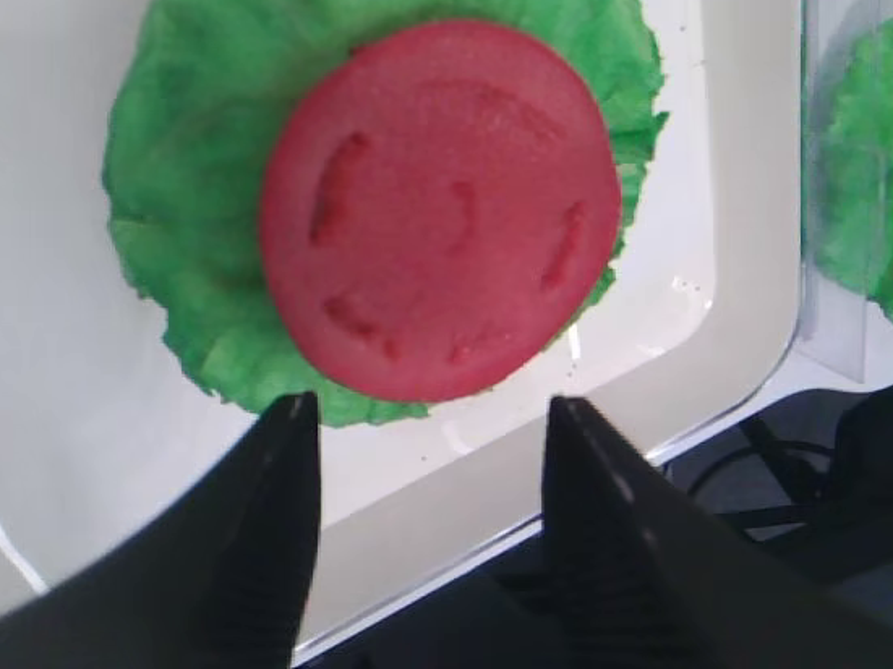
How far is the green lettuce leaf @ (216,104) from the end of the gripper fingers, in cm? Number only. 6.9
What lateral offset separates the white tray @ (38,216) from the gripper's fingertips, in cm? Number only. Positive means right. -7.7
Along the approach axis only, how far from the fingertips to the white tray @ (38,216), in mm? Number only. 46
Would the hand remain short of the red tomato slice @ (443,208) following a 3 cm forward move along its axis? Yes.
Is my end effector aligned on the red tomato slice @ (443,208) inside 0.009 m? No.
